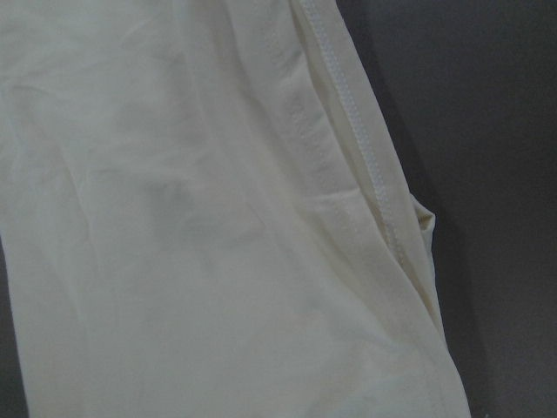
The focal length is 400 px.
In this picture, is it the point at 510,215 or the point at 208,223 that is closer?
the point at 510,215

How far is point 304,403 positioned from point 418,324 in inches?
3.43

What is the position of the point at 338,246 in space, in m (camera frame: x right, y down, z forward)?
(0.034, 0.022, 0.230)

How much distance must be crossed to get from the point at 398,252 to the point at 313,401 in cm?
10.5

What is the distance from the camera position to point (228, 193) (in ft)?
0.82

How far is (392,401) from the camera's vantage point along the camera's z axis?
9.03 inches

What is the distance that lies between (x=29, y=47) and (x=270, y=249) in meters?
0.22

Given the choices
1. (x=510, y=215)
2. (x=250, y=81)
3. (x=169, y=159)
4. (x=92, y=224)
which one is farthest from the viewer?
(x=92, y=224)

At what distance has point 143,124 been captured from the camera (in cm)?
26.5

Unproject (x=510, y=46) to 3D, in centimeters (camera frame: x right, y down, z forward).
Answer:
(11.6, -8.1, 20.1)

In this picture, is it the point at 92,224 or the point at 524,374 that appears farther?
the point at 92,224

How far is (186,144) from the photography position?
0.26m

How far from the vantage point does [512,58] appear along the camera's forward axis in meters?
0.20

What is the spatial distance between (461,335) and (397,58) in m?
0.16

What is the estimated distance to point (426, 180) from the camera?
0.22 m

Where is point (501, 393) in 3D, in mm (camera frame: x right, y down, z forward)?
(122, 102, 220)

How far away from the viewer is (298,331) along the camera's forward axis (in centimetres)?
24.4

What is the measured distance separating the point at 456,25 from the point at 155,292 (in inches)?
9.58

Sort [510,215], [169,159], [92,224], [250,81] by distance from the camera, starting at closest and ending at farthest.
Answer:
[510,215]
[250,81]
[169,159]
[92,224]

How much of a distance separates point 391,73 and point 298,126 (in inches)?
2.28

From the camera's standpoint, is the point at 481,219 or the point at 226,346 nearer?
the point at 481,219

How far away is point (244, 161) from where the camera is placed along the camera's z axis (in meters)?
0.24

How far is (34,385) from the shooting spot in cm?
32.8
